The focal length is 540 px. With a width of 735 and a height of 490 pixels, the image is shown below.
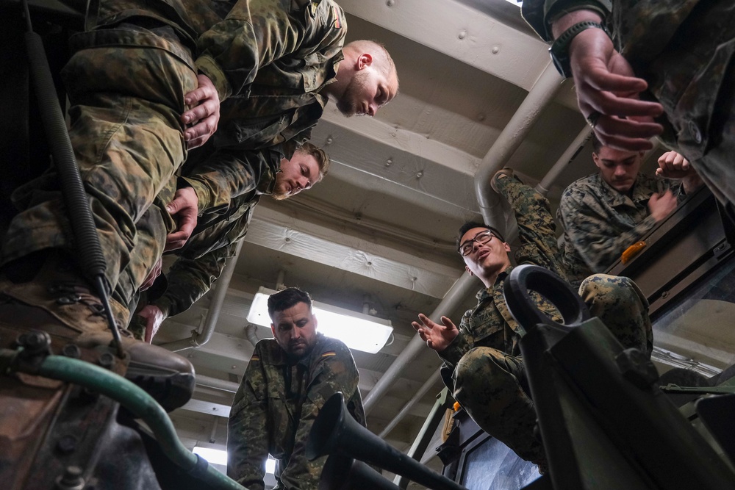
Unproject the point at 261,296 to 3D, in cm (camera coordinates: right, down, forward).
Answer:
(-77, 37, 396)

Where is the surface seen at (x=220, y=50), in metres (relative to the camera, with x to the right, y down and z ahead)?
(-0.41, -0.55, 1.53)

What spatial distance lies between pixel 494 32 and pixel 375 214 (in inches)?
66.1

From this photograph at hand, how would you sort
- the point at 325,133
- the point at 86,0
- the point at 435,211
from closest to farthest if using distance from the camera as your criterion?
the point at 86,0
the point at 325,133
the point at 435,211

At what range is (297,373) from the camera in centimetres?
295

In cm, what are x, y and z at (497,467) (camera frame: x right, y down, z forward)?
(60, 103, 252)

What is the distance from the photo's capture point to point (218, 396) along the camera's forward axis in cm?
577

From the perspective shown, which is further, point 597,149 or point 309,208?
point 309,208

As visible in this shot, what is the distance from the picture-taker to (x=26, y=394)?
71cm

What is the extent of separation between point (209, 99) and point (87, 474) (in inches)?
40.0

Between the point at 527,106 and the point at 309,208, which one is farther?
the point at 309,208

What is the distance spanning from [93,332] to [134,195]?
1.11 ft

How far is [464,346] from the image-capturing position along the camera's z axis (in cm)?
273

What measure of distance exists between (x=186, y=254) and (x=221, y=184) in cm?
55

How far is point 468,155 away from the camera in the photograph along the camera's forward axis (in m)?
3.85

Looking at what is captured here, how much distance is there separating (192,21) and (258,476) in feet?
6.39

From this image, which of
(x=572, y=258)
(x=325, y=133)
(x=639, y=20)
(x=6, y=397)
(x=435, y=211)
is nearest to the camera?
(x=6, y=397)

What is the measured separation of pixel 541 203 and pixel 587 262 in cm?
60

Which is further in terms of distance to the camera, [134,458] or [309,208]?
[309,208]

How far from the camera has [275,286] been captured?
465 cm

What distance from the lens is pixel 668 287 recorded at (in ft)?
7.55

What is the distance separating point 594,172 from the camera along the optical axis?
3.78 metres

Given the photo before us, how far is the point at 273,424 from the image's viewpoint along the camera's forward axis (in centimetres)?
276
